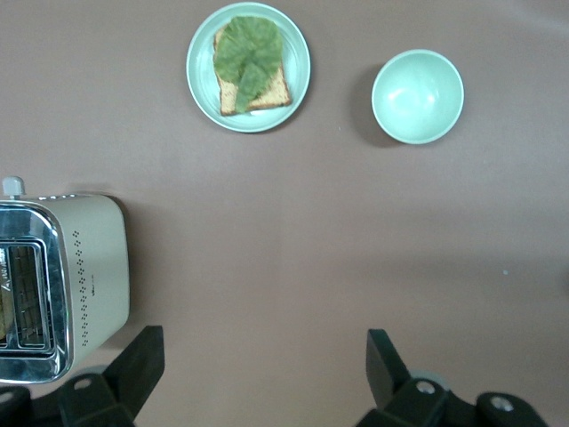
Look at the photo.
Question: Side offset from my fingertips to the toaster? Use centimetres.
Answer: 28.3 to the left

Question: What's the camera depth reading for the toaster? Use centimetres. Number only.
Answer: 44.8

